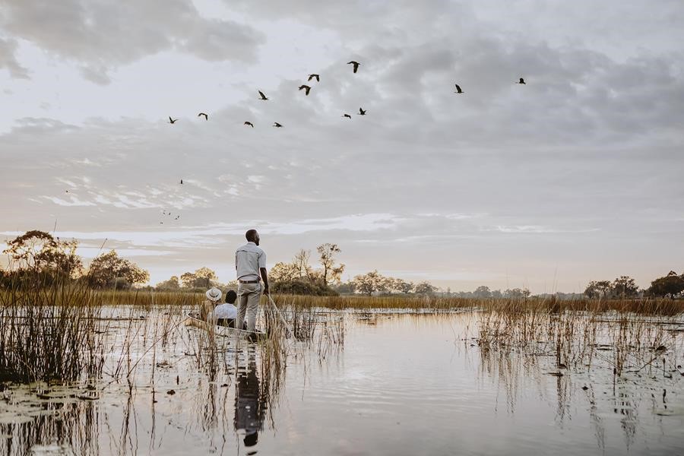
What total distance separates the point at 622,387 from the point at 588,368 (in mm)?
1617

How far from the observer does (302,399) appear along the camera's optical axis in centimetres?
684

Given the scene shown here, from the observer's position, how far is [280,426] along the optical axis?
5504mm

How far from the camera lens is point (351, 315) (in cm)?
2845

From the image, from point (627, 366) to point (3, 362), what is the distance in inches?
413

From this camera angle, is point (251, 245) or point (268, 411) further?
point (251, 245)

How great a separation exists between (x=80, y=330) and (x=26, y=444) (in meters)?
2.79

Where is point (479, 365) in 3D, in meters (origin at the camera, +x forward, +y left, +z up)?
(10.46, -2.78, -2.76)

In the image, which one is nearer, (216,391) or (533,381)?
(216,391)

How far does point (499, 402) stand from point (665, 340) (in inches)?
394

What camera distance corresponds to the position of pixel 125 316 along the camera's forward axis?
72.8 ft

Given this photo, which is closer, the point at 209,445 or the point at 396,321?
the point at 209,445

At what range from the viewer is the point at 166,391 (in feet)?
23.1

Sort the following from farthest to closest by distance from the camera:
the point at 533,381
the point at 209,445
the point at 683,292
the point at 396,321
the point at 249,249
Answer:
the point at 683,292
the point at 396,321
the point at 249,249
the point at 533,381
the point at 209,445

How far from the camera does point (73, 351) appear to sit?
702 centimetres

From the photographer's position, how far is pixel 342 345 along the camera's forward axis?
42.8ft

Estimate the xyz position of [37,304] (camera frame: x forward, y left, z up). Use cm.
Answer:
(663, 389, -98)

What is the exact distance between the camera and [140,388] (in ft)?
23.2

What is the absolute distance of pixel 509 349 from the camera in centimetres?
1290

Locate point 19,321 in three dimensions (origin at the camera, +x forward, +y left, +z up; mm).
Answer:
(6637, 4124, -1190)

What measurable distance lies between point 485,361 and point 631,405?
164 inches

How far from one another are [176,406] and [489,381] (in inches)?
201

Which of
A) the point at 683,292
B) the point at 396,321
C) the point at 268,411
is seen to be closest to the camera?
the point at 268,411
